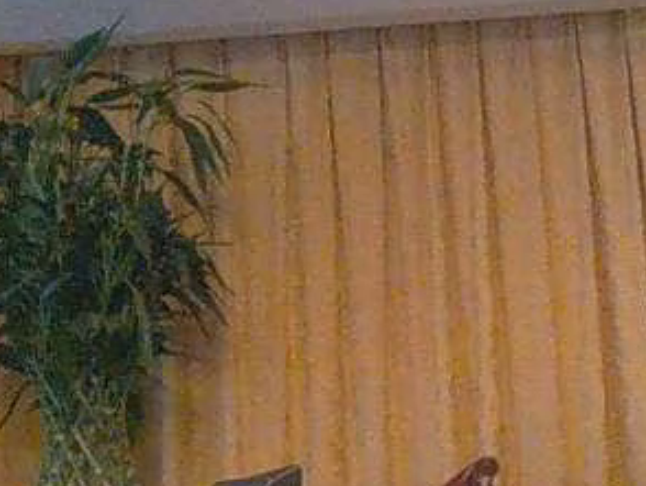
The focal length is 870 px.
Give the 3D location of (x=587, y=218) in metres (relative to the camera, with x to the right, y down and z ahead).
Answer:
(0.879, -0.082, 2.796)

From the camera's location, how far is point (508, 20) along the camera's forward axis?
9.759 feet

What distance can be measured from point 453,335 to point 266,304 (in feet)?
2.083

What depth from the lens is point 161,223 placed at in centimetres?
240.0

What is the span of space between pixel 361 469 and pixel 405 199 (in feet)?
2.986

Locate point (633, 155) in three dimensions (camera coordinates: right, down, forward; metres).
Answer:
(1.035, -0.296, 2.787)

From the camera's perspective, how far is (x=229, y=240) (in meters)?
3.025

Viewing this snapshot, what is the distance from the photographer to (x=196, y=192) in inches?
120.65

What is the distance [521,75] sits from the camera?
2930 millimetres

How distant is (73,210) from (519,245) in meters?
1.375

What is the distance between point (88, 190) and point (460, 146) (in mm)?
1248

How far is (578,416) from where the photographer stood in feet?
8.866

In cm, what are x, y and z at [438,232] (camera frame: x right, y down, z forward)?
(38.9, -3.6, 288.8)

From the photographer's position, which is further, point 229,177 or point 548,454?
point 229,177

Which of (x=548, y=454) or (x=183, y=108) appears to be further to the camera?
(x=183, y=108)

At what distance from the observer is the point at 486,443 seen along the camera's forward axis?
2711 millimetres

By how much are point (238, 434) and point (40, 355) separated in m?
0.831

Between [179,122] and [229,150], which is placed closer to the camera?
[179,122]

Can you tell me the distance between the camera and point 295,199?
3.010 m

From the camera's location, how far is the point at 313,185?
3.006 meters

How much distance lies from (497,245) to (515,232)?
74 millimetres
